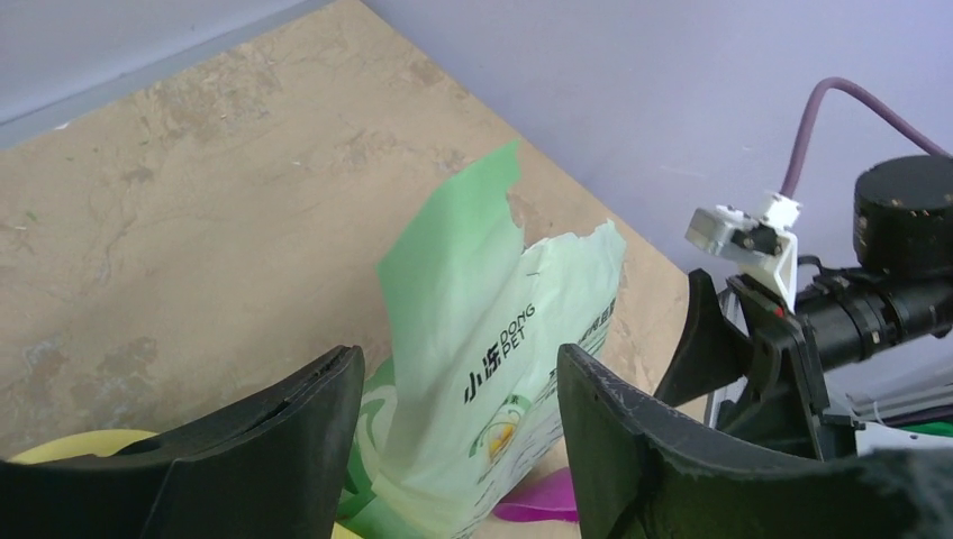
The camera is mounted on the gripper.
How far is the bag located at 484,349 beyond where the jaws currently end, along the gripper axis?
0.038 meters
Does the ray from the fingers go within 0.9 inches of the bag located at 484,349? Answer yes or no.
No
